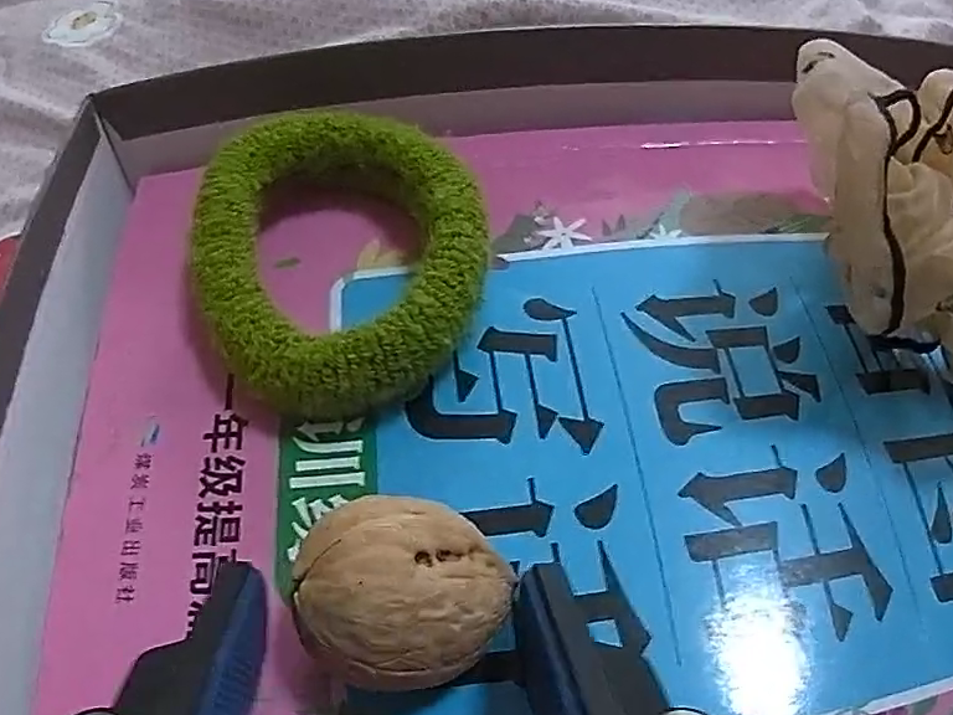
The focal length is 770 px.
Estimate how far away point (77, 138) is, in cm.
18.5
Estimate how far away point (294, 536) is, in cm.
14.4
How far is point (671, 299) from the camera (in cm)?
16.7
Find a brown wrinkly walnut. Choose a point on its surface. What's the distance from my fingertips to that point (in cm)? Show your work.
Where the fingertips would meet: pixel (397, 585), depth ≈ 13.1 cm
Brown wrinkly walnut: pixel (400, 590), depth ≈ 10.9 cm
Ahead = object depth − fingertip depth = 10.9 − 13.1 = -2.2 cm
Right of the fingertips ≈ 0.0 cm
Down from the fingertips ≈ -0.5 cm
Total distance = √(ahead² + right² + down²) = √((-2.2)² + 0.0² + (-0.5)²) = 2.3 cm
